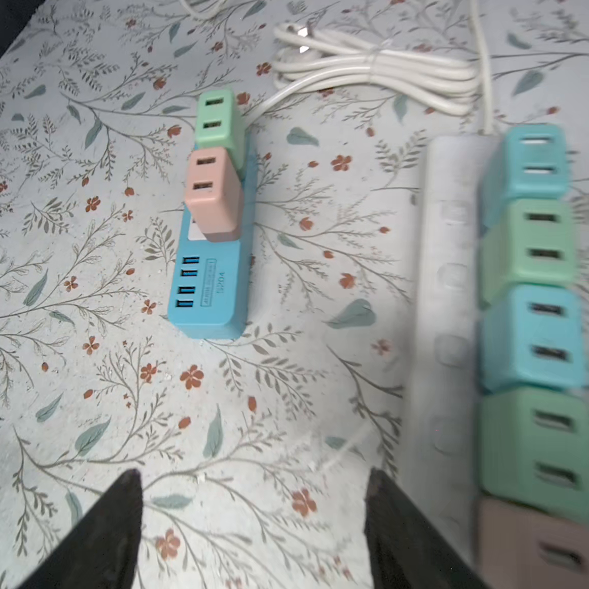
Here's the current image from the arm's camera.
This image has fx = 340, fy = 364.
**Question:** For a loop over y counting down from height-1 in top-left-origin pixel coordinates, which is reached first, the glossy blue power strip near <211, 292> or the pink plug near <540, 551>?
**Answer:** the pink plug

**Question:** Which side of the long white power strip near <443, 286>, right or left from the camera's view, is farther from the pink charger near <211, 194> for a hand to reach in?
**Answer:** right

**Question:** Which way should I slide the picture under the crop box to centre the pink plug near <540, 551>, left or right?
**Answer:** left

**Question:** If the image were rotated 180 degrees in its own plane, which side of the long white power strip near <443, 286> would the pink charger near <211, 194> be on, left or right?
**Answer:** right

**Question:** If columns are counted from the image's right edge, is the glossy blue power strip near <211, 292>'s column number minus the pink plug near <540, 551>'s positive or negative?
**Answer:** positive

